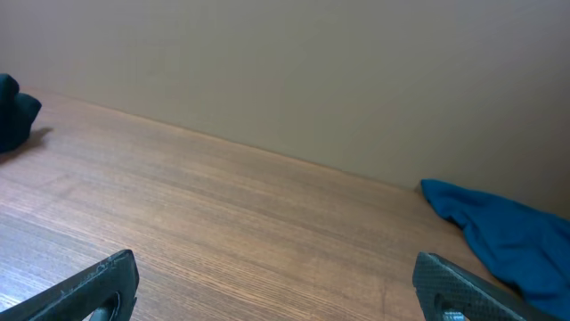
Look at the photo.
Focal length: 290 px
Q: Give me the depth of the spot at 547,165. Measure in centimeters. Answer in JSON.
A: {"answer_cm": 52.3}
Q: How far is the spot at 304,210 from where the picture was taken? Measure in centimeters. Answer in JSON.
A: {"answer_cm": 46.7}
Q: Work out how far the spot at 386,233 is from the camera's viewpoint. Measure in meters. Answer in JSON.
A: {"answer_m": 0.452}
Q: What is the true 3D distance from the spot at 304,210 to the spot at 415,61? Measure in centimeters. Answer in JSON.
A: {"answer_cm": 32.5}
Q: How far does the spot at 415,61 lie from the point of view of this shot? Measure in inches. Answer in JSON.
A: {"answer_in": 19.9}
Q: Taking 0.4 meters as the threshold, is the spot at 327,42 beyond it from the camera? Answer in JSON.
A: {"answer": true}
